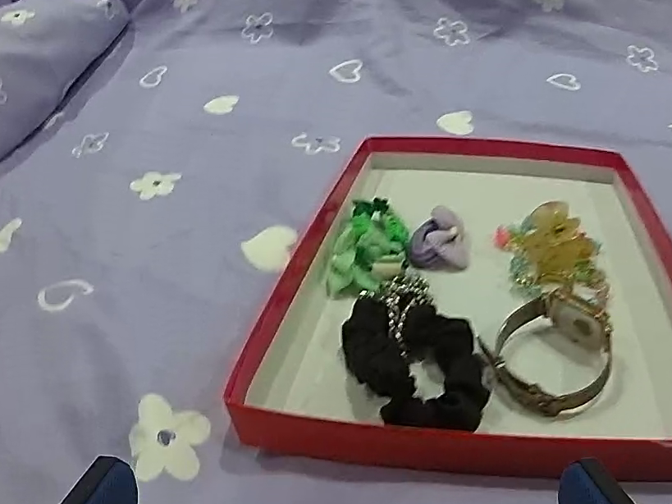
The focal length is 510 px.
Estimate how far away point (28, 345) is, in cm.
25.6
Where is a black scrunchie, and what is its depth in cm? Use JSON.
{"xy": [372, 357], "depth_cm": 20.8}
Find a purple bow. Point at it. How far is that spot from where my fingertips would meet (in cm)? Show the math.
Where the fingertips would meet: at (346, 451), depth ≈ 13.1 cm
Purple bow: at (441, 238), depth ≈ 29.3 cm
Forward = object depth − fingertip depth = 29.3 − 13.1 = 16.2 cm
Right of the fingertips ≈ 5.6 cm
Down from the fingertips ≈ -8.2 cm
Total distance = √(forward² + right² + down²) = √(16.2² + 5.6² + (-8.2)²) = 19.0 cm
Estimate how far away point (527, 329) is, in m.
0.244
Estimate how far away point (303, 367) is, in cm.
24.0
